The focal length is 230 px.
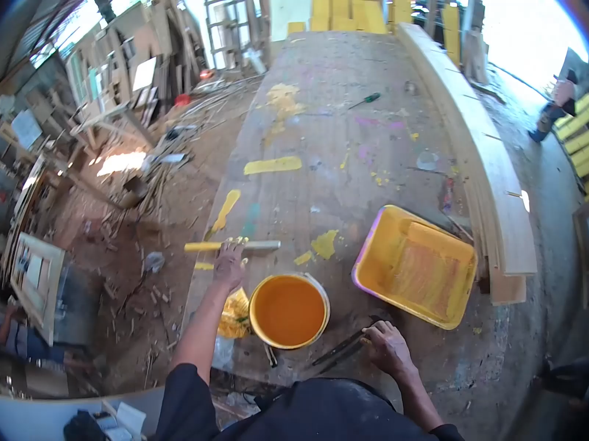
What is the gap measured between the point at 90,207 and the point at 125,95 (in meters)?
1.916

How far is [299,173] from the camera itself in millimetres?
845

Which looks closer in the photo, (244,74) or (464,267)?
(464,267)

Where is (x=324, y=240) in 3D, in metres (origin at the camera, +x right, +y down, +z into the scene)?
(0.096, 0.064, 0.728)

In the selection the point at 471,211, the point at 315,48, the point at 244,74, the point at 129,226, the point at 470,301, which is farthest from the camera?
the point at 244,74

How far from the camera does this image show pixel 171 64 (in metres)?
2.357

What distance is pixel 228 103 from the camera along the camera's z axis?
229.1 centimetres

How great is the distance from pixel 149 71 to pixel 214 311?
11.681 feet

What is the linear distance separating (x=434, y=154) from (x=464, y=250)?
0.448 meters

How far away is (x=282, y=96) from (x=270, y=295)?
991mm

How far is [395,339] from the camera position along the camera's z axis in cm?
41.8

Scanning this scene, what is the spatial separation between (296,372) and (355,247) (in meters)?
0.433

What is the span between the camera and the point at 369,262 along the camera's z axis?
673 millimetres

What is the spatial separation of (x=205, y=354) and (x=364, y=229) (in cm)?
59.3

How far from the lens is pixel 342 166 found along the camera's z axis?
2.734 feet

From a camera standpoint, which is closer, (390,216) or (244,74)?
(390,216)

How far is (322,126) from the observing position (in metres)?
0.956

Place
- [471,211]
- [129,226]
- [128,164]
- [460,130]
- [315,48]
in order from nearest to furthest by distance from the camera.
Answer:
[471,211] → [460,130] → [315,48] → [129,226] → [128,164]

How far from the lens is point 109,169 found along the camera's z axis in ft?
7.764

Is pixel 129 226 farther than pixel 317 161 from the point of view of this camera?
Yes

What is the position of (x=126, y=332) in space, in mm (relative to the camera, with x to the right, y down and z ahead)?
(-1474, 981, 1398)

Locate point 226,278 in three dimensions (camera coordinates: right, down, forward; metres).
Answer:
(-0.173, 0.148, 0.547)

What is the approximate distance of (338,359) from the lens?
562 mm
